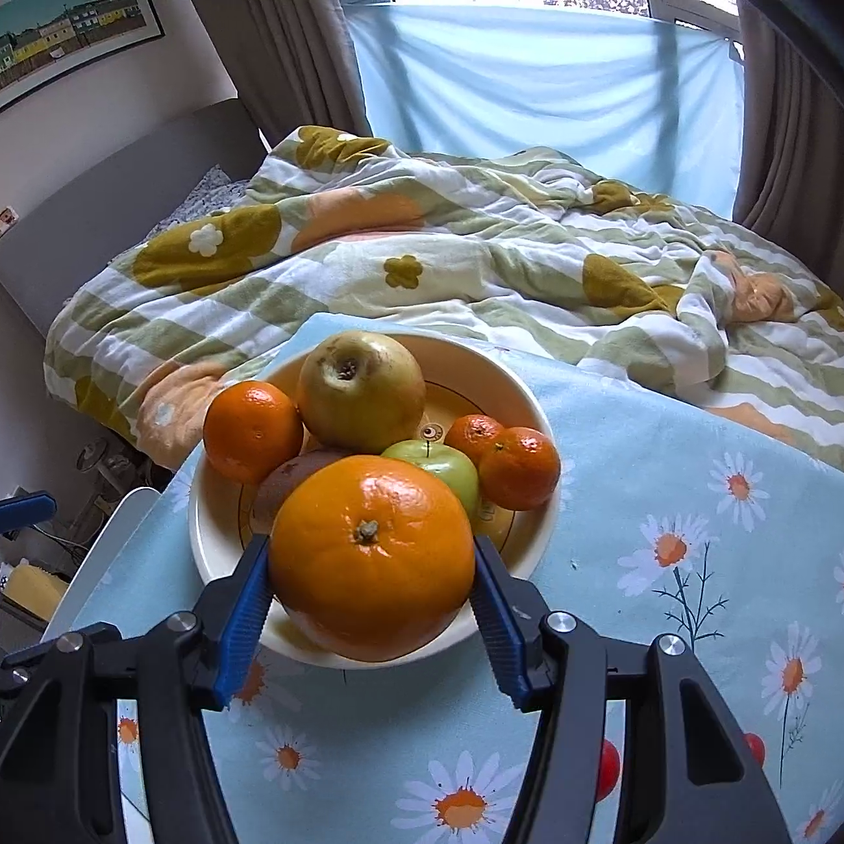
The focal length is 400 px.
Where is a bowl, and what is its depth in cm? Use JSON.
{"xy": [465, 382], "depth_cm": 23.7}
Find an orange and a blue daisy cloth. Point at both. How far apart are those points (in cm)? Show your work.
Orange: at (372, 552), depth ≈ 8.9 cm
Blue daisy cloth: at (696, 526), depth ≈ 16.7 cm
Offset across the image ≈ 18.9 cm
Depth offset = 16.7 − 8.9 = 7.8 cm
Straight-line distance = √(offset across the image² + depth offset²) = √(18.9² + 7.8²) = 20.4 cm
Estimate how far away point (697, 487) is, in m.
0.178
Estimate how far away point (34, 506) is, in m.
0.165
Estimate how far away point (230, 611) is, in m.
0.080
